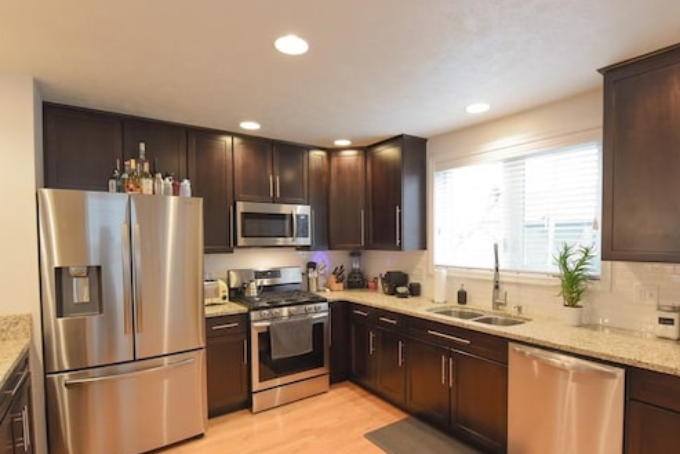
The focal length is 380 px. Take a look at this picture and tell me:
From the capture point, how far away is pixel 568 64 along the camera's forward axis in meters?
2.08

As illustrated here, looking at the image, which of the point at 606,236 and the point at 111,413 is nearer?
the point at 606,236

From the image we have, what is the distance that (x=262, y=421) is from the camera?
307 cm

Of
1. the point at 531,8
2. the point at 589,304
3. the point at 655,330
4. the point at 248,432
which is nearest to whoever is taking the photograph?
the point at 531,8

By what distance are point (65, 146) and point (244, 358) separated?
2.08 meters

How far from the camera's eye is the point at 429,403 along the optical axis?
285 cm

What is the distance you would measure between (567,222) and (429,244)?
1.37 meters

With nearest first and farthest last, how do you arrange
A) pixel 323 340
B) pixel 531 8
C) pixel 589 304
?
pixel 531 8, pixel 589 304, pixel 323 340

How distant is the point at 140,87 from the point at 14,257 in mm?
1262

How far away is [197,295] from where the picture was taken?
287 cm

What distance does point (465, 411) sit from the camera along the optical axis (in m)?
2.56

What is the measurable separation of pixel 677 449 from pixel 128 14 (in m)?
3.10

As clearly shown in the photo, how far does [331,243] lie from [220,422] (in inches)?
78.2

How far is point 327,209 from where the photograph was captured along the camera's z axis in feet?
13.7

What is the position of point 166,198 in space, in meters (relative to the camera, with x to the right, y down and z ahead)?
(-1.20, -0.19, 2.75)

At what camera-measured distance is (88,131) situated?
300cm

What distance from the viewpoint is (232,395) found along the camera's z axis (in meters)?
3.18

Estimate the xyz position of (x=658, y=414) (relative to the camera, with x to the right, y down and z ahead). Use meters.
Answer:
(1.49, 0.88, 1.61)

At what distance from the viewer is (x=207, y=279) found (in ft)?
11.8

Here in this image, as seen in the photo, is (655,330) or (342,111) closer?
(655,330)

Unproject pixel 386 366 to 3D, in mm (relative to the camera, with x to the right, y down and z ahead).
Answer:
(431, 1254, 3291)

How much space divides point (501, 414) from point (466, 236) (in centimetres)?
159

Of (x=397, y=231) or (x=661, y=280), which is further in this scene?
(x=397, y=231)
